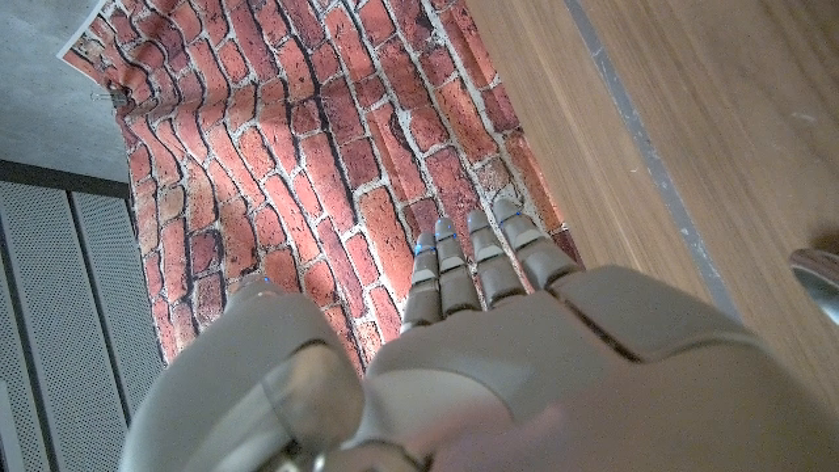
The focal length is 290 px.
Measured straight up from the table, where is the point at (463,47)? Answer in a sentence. It's 0.027 m up.
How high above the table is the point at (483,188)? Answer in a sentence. It's 0.102 m up.
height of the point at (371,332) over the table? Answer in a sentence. Its height is 0.383 m.
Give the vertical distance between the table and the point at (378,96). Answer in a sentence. It's 0.211 m up.
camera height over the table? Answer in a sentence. The camera is at 0.156 m.
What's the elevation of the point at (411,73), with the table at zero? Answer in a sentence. It's 0.137 m up.
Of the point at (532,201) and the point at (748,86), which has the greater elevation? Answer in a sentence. The point at (532,201) is higher.
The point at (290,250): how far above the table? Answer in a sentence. Its height is 0.506 m.
